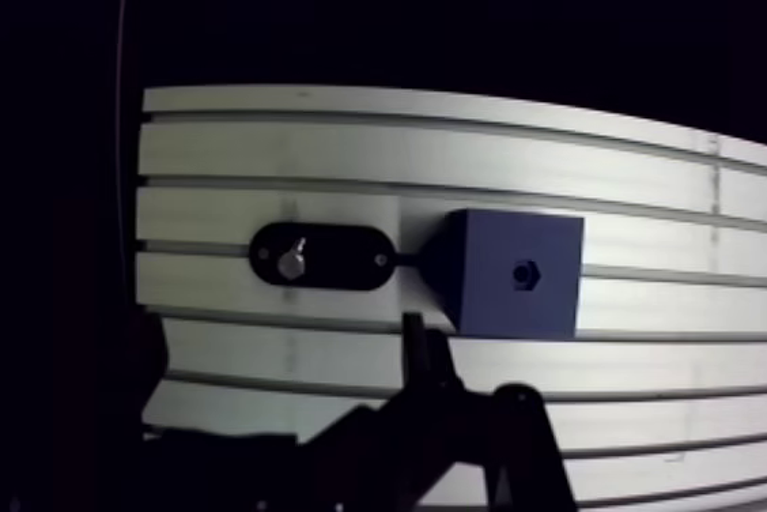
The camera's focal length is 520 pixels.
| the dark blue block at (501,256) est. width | 7.4cm |
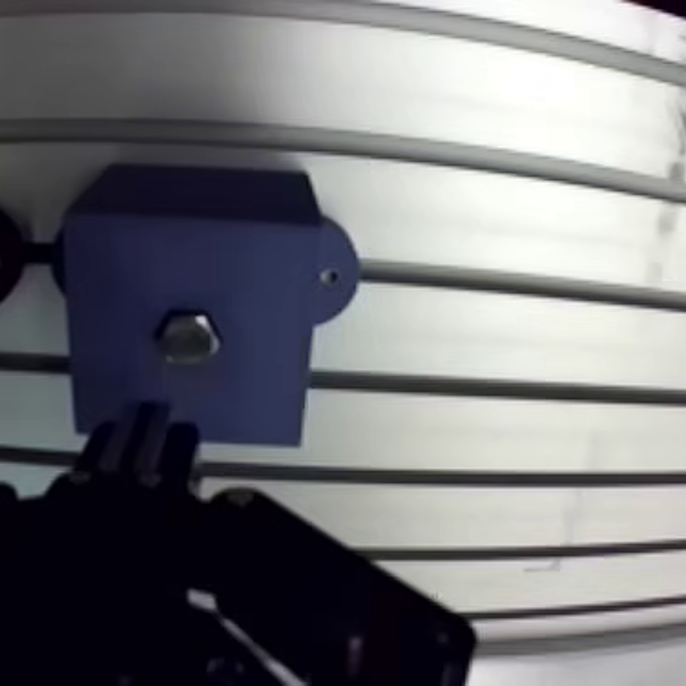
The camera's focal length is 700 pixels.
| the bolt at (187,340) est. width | 1.8cm |
